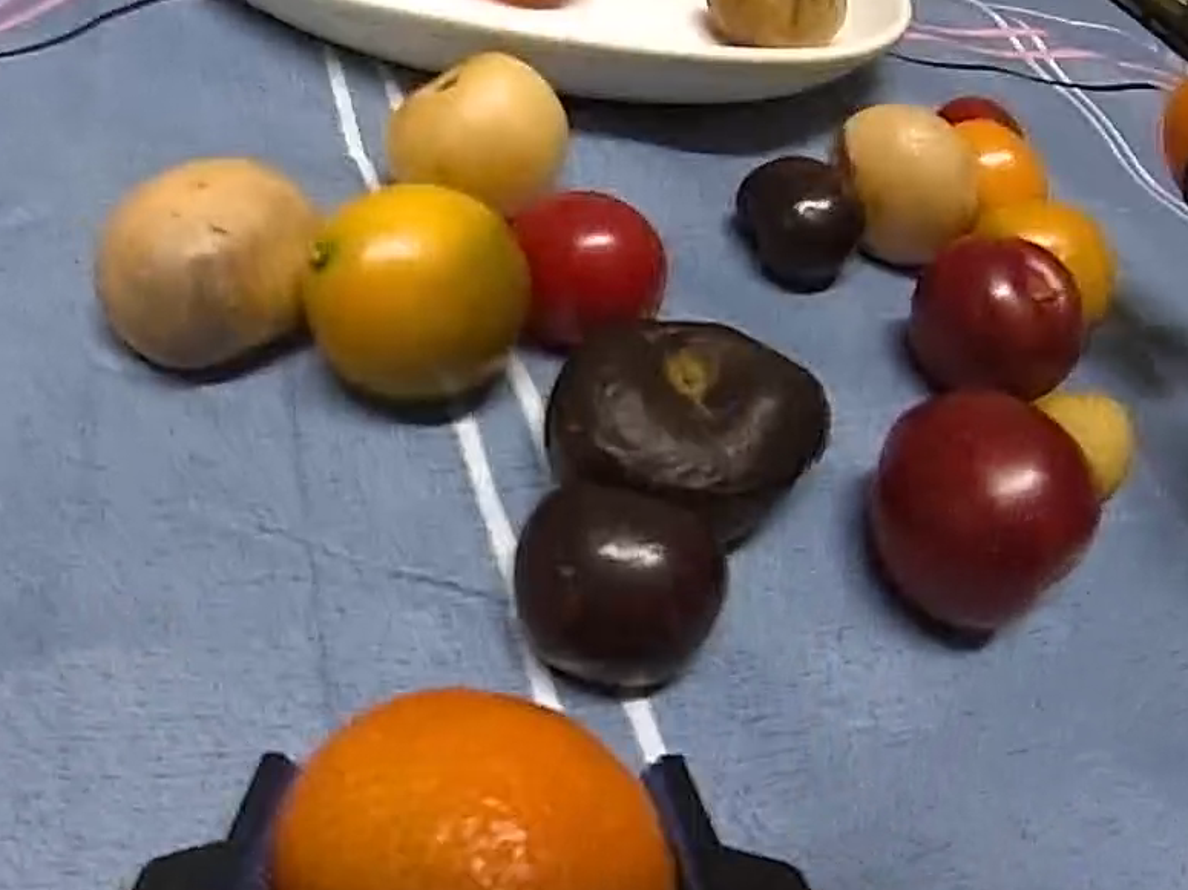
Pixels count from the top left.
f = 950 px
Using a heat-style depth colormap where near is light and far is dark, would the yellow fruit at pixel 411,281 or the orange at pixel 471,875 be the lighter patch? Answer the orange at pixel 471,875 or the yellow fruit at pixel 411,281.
The orange
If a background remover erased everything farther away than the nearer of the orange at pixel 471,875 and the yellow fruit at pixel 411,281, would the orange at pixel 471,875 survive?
Yes
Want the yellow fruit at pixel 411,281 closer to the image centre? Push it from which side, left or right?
Left
